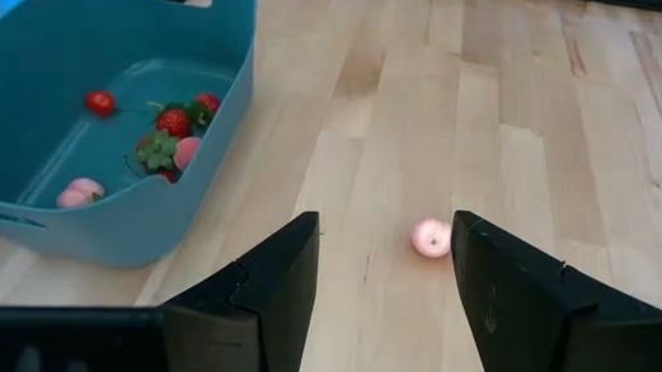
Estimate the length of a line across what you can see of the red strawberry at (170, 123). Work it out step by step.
True span ≈ 3.1 cm
Edges: (155, 123), (189, 123)
Span in pixels = 189 - 155 = 34 px
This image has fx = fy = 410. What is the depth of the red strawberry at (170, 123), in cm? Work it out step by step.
Distance from the camera = focal length · true span / span in pixels = 410 · 3.1 / 34 = 37.4 cm
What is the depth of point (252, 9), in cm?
38.6
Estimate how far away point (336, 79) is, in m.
0.48
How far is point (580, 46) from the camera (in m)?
0.55
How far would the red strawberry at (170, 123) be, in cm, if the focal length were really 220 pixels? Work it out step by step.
Distance from the camera = focal length · true span / span in pixels = 220 · 3.1 / 34 = 20.1 cm
